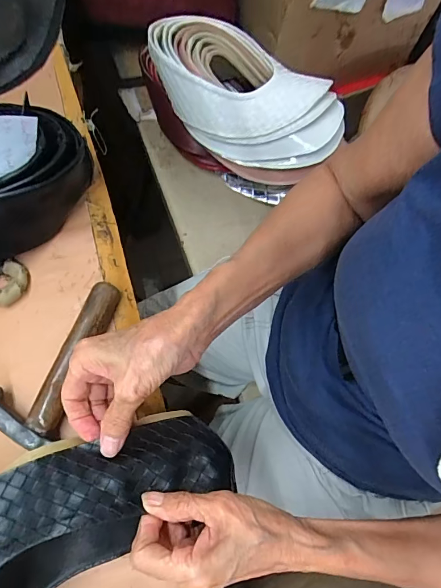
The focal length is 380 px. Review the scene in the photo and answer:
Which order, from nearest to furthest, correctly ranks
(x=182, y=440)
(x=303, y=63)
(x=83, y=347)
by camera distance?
(x=83, y=347) → (x=182, y=440) → (x=303, y=63)

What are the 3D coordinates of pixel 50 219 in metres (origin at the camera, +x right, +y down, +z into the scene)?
(-0.155, -0.064, 0.343)

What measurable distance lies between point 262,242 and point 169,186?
0.417 meters

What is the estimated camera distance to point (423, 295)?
0.217m

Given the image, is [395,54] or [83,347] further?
[395,54]

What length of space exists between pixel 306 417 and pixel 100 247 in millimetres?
260

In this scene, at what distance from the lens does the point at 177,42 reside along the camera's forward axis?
22.24 inches

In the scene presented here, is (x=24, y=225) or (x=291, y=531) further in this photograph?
(x=24, y=225)

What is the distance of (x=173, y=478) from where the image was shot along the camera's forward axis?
0.261m

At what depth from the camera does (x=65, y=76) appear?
1.394 ft

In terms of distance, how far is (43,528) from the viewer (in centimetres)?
21.7

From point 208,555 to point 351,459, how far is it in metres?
0.184

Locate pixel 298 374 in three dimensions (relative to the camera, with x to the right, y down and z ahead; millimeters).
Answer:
(73, 80, 354)

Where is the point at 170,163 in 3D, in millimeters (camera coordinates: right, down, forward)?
(-90, -220, 688)

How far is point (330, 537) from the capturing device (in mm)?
241

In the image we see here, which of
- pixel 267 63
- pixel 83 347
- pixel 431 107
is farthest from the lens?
pixel 267 63

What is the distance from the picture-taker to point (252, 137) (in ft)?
1.886

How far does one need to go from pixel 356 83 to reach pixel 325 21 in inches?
8.41

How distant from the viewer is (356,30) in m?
0.769

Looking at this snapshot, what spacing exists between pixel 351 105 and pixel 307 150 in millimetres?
353

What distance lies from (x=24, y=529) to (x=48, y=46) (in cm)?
48.9

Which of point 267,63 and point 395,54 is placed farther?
point 395,54

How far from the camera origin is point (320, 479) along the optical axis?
1.397ft
